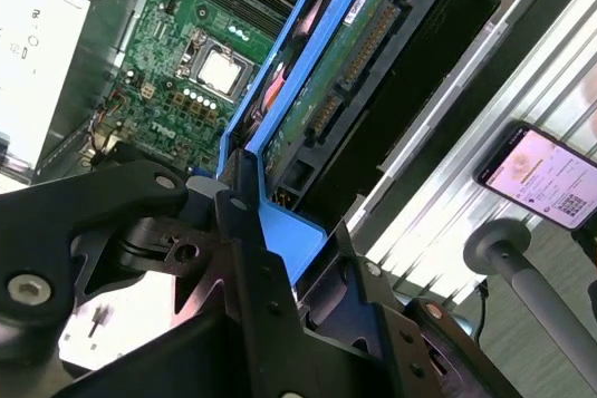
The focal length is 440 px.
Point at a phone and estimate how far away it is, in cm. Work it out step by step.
Location: (537, 173)
Edge pixels: (528, 209), (563, 145)
Size in pixels = √((563 − 528)² + (209 − 145)²) = 73 px
Real size ≈ 7.9 cm
Depth = focal length × real size / size in pixels = 440 × 7.9 / 73 = 47.6 cm
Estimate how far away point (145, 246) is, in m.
0.104
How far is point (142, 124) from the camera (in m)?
0.457
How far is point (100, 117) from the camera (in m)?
0.453
